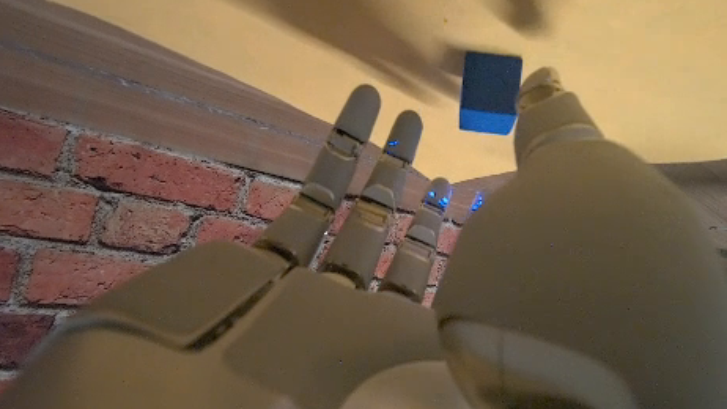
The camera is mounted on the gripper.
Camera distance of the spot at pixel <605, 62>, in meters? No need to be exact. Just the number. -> 0.13
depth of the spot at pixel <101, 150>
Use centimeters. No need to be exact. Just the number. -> 53
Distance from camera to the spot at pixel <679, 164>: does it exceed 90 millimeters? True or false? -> true
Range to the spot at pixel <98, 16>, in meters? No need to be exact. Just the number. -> 0.21
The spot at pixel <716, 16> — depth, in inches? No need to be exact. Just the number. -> 4
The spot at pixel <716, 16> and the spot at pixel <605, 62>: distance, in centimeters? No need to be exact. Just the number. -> 4
